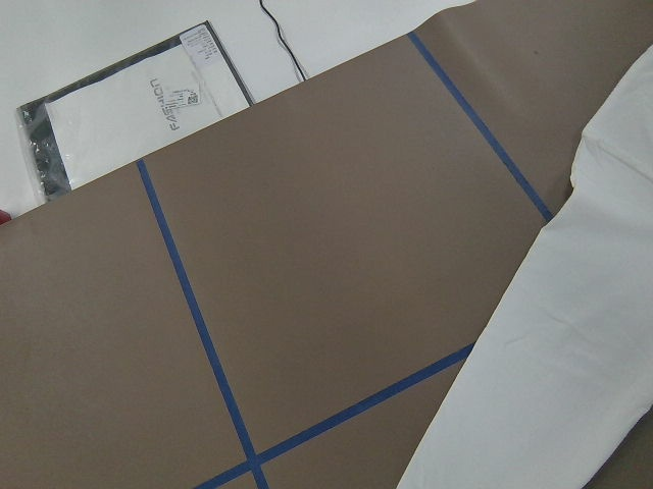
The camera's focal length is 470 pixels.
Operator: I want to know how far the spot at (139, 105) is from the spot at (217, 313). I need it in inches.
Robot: ~17.1 inches
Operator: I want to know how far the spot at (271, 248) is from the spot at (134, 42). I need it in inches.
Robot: ~20.9 inches
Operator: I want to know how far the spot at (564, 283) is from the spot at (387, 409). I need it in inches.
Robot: ~9.0 inches
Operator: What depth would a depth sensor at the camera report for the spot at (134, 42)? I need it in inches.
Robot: ~32.7 inches
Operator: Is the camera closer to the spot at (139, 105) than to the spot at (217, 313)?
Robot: Nope
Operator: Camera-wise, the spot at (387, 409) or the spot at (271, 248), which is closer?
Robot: The spot at (387, 409)
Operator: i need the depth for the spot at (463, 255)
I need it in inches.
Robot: ~20.7 inches
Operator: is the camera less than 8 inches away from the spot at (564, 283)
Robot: Nope
